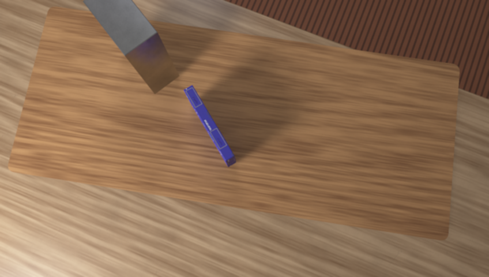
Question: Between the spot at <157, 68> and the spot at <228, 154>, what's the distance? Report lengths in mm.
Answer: ~151 millimetres

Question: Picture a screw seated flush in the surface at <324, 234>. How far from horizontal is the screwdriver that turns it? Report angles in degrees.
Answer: ~90°

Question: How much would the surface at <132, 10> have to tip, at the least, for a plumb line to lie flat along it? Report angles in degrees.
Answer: ~90°

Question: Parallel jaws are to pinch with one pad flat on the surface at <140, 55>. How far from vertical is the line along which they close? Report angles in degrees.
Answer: ~90°

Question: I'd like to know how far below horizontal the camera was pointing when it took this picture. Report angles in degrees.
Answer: ~80°

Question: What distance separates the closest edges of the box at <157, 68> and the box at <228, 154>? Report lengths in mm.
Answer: ~45 millimetres

